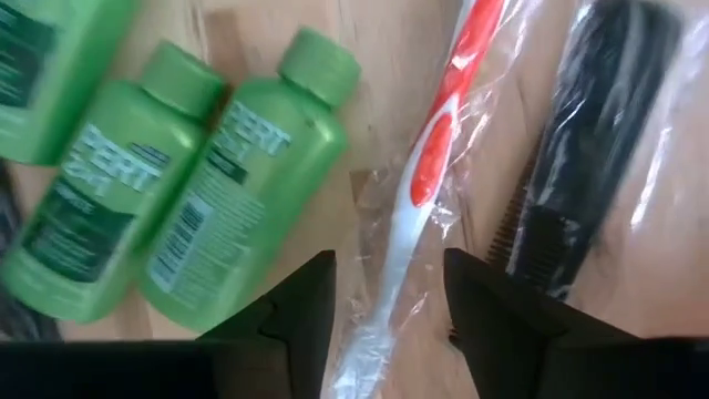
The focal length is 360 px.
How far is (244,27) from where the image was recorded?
122 millimetres

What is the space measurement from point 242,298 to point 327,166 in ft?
0.15

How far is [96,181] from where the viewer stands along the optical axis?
10.9 centimetres

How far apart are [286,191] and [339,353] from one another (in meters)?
0.07

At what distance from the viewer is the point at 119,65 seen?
12.8 cm

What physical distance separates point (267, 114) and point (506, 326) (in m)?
0.08

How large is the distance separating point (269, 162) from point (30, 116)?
8.4 centimetres

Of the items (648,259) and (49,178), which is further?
(49,178)

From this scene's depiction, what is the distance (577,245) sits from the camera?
11.6cm

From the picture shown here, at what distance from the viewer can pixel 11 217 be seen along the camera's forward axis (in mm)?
142

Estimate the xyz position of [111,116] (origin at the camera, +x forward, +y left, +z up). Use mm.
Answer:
(108, 76, 26)

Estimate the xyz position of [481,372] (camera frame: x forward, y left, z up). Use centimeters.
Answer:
(8.2, -2.8, -3.9)

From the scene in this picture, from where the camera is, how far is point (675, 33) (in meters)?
0.11

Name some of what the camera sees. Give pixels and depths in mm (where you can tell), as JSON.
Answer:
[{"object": "clear-wrapped red-and-white toothbrush", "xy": [427, 178]}, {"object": "wrapped comb", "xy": [587, 145], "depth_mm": 114}]

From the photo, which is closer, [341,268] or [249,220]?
[249,220]

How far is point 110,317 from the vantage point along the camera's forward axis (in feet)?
0.47

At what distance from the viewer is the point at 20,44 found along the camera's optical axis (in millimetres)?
106
